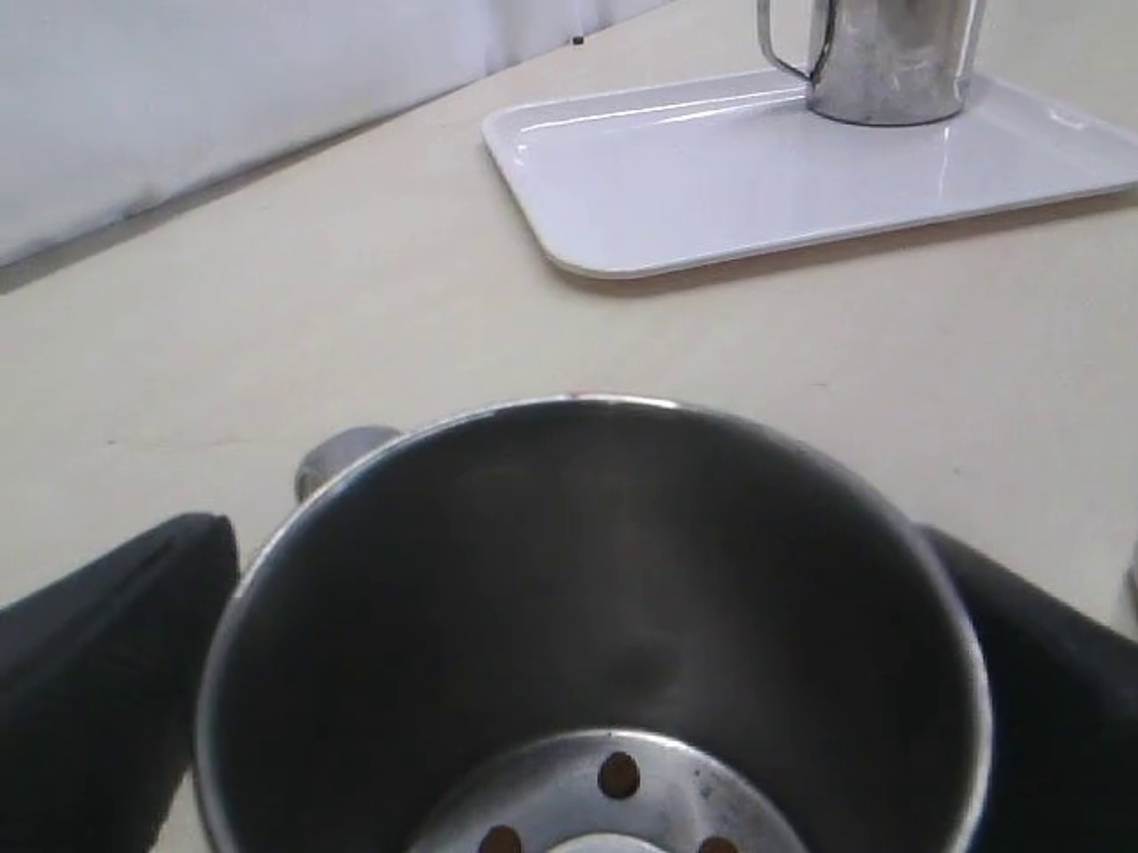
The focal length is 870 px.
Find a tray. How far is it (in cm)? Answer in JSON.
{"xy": [662, 178], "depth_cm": 38.8}
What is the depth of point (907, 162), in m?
0.388
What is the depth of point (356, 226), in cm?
37.6
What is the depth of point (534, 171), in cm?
40.7
